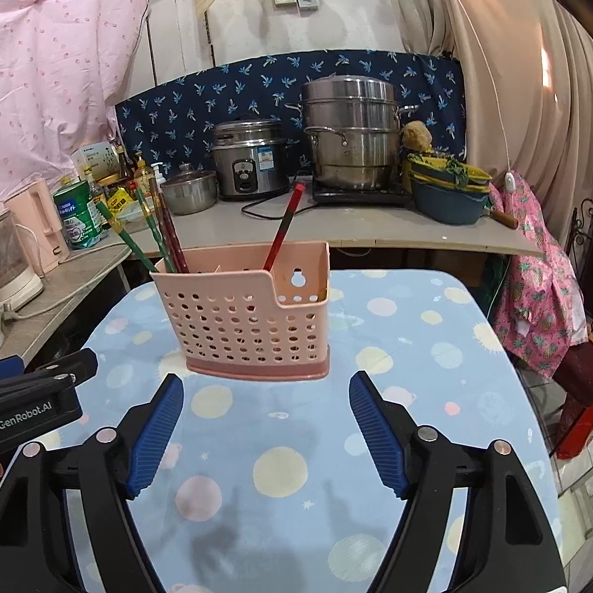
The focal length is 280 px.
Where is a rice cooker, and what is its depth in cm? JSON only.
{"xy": [250, 158], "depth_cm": 75.8}
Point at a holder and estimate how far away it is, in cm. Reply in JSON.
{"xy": [250, 319], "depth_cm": 28.7}
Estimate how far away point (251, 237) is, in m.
0.61
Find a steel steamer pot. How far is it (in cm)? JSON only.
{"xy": [350, 132], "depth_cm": 58.5}
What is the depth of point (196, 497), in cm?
21.8
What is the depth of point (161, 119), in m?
0.94
